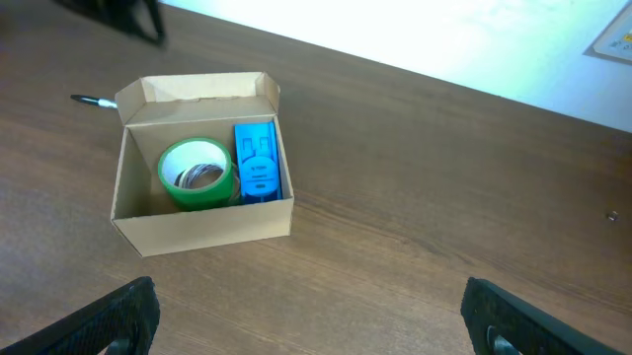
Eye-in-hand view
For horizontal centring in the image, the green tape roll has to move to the right.
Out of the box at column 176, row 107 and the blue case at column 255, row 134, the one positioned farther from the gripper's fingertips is the box.
